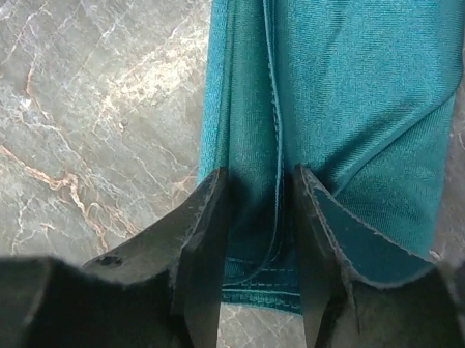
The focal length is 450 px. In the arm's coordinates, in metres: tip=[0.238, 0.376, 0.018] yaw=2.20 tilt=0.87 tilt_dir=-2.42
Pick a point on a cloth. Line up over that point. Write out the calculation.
Cloth: at (336, 58)
Where the gripper would land: (260, 177)
Error right in the image: about 0.025 m
Error up in the image: about 0.040 m
Image right, in the arm's axes = (cos(yaw), sin(yaw)) = (cos(2.20), sin(2.20)) = (-0.589, 0.808)
Image up, in the arm's axes = (-sin(yaw), cos(yaw)) = (-0.808, -0.589)
Move = error right * image right + error up * image up = 0.025 * (-0.589, 0.808) + 0.040 * (-0.808, -0.589) = (-0.047, -0.003) m
Goal = tip + move = (0.238, 0.376) + (-0.047, -0.003) = (0.191, 0.373) m
Distance to move = sqrt((-0.047)^2 + (-0.003)^2) = 0.047 m
Lined up before moving (within 0.02 m)? 0.047 >= 0.02, so no
